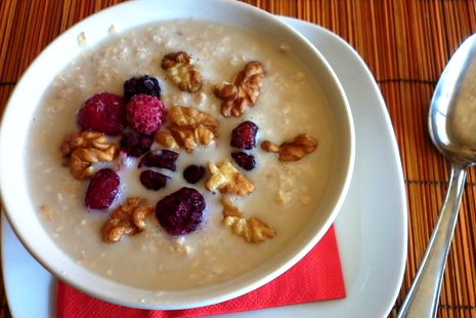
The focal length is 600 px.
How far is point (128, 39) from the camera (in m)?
0.267
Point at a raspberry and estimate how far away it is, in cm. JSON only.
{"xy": [180, 211], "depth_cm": 23.0}
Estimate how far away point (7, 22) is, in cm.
32.5
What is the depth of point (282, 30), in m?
0.263
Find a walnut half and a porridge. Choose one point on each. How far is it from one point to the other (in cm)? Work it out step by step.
Walnut half: pixel (187, 128), depth ≈ 24.4 cm
Porridge: pixel (180, 153), depth ≈ 24.5 cm
Difference across the image ≈ 1.0 cm
Depth difference = 24.5 - 24.4 = 0.1 cm
Straight-line distance = √(difference across the image² + depth difference²) = √(1.0² + 0.1²) = 1.0 cm
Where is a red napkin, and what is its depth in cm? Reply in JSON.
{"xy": [271, 294], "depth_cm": 24.9}
